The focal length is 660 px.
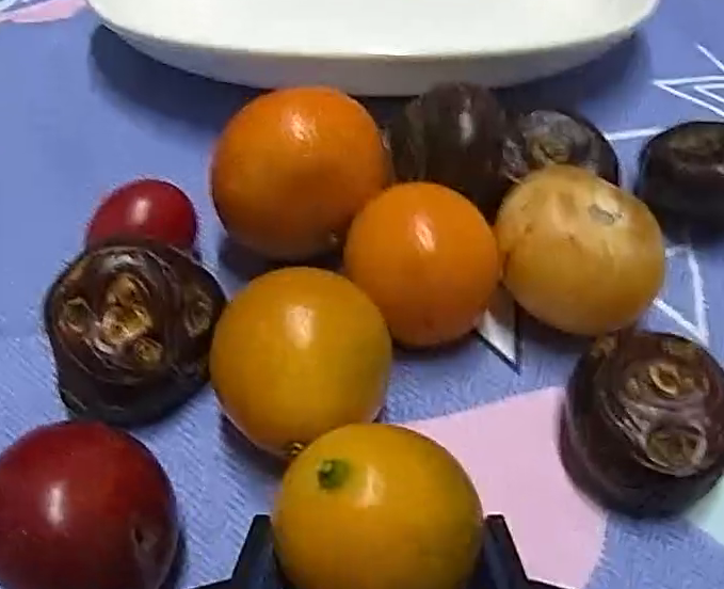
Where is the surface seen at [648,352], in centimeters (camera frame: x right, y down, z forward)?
(6.1, 1.1, 13.1)

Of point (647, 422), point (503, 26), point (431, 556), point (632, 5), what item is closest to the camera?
point (431, 556)

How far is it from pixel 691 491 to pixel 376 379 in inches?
2.68

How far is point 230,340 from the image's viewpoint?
0.12 m

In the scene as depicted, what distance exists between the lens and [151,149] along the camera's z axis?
215 mm

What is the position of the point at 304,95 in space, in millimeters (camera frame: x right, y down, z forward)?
(-14, -49, 156)

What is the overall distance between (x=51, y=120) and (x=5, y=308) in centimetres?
10.0

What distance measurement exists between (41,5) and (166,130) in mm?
190

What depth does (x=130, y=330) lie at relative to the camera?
0.440 ft

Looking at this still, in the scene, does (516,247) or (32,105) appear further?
(32,105)

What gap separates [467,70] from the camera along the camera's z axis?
195 mm

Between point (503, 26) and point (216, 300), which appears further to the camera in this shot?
point (503, 26)

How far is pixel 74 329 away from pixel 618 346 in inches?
4.65

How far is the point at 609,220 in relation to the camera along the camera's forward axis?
144 mm

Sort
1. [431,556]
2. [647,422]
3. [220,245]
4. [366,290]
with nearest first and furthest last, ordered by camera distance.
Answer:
1. [431,556]
2. [647,422]
3. [366,290]
4. [220,245]

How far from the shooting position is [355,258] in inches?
5.61

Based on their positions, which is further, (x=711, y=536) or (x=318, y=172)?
(x=318, y=172)

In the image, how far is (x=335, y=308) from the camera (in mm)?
124

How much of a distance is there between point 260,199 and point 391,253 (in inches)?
1.33

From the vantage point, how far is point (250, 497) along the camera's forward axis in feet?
0.43

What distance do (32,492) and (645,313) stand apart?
13.8 cm

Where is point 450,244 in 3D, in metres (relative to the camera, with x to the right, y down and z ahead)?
(0.019, -0.011, 0.142)

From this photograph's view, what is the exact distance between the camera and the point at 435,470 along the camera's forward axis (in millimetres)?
102
